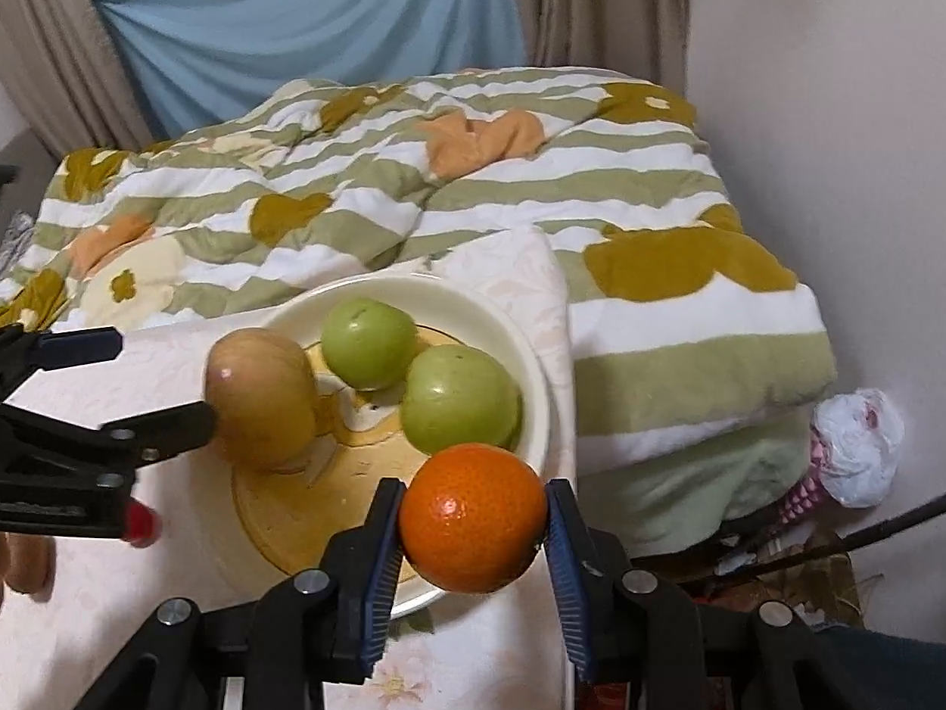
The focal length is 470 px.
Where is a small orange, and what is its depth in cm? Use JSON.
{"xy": [471, 514], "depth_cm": 9.4}
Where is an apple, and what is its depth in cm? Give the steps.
Position in the image: (463, 397)
Opposite edges: (403, 399), (520, 399)
Size in the image = 520 - 403 = 117 px
True size ≈ 5.2 cm
Depth = focal length × true size / size in the image = 470 × 5.2 / 117 = 20.9 cm
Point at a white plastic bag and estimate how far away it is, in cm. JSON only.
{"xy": [858, 428], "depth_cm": 44.5}
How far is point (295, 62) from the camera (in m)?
1.149
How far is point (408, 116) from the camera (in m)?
0.840
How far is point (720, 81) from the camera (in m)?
0.766
